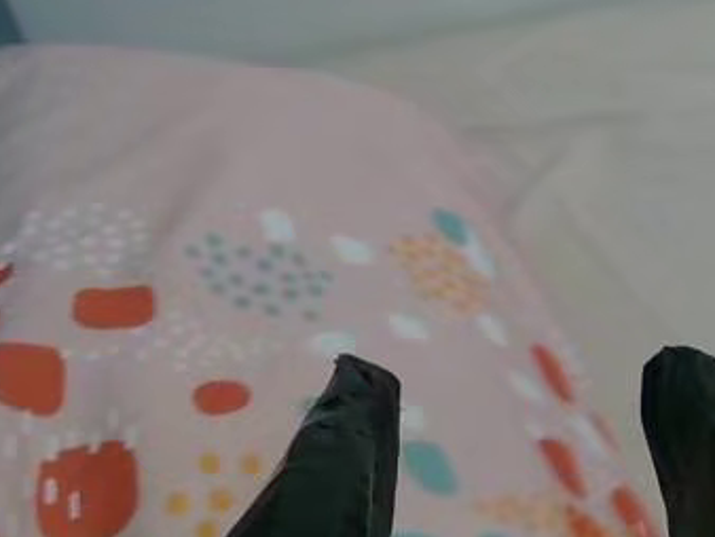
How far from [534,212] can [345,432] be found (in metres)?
0.577

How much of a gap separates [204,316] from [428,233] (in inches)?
5.61

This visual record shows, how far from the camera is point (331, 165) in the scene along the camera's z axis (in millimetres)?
448

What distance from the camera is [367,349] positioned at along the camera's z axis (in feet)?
1.100

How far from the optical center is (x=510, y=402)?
0.350 metres

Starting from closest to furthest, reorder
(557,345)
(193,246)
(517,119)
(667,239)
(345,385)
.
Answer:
1. (345,385)
2. (193,246)
3. (557,345)
4. (667,239)
5. (517,119)

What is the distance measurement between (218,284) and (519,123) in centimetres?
46.6

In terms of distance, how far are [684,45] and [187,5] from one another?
469 mm

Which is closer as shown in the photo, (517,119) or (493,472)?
(493,472)

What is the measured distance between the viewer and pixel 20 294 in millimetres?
320

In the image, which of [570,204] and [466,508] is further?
[570,204]

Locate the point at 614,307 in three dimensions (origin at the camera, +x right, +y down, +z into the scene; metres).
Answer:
(0.168, 0.025, 0.550)

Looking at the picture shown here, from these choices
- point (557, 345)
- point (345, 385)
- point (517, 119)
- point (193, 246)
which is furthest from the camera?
point (517, 119)

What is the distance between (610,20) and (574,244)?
353mm

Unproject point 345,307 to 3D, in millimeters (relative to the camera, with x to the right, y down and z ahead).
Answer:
(-4, 16, 354)

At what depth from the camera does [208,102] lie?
0.483 metres

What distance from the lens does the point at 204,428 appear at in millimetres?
280

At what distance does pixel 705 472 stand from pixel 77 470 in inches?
8.65

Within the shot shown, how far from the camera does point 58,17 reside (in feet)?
2.671

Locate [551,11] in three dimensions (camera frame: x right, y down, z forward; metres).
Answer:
(0.199, -0.263, 0.880)

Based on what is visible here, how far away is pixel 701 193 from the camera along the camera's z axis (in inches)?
24.87

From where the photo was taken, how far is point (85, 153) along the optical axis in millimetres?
423
